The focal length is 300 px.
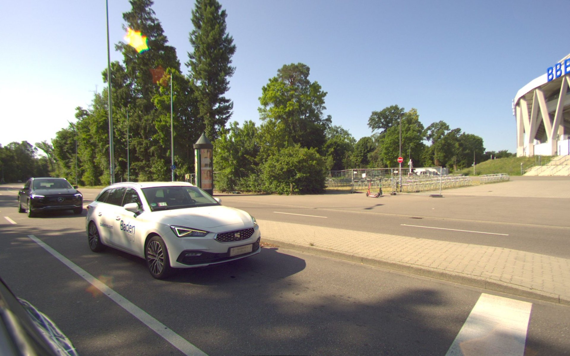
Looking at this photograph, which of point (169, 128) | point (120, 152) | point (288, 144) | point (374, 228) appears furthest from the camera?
point (120, 152)

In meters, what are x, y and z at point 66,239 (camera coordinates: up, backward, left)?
(-1.52, -7.35, 5.30)

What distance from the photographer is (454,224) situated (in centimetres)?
1007

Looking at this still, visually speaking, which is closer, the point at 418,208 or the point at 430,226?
the point at 430,226

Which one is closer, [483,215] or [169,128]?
[483,215]

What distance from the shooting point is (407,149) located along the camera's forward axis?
73388 millimetres

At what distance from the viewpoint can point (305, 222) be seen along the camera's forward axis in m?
10.2

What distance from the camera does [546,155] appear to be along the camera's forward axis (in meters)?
60.2

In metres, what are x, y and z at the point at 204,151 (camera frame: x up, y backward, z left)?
(2.14, -25.21, 6.45)

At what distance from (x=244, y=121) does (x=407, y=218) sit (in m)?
20.3

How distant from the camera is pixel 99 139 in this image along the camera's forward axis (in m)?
49.6

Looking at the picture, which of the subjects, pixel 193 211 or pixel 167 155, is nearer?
pixel 193 211

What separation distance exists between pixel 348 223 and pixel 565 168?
202 ft

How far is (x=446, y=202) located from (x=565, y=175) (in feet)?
161

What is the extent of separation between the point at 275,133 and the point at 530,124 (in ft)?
263

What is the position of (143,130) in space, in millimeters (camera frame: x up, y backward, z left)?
(6740, -44048, 20368)

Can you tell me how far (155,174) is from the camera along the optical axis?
135 feet

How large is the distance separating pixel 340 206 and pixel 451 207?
216 inches

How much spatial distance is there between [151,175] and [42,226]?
37.1 m

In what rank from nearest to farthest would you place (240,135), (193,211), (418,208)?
(193,211) < (418,208) < (240,135)

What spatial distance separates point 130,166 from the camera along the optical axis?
51.5 meters

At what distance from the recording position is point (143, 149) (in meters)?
43.0

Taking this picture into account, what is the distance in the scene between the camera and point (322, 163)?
25378 millimetres
